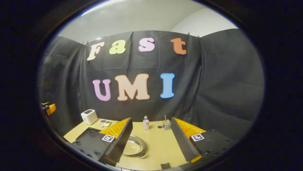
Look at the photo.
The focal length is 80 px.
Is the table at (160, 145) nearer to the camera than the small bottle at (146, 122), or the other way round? the table
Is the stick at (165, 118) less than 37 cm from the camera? nope
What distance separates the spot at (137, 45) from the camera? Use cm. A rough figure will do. 77 cm
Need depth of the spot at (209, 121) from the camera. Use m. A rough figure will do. 0.53 m
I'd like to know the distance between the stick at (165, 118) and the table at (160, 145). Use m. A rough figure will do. 0.34 m
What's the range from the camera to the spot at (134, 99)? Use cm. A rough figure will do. 82 cm
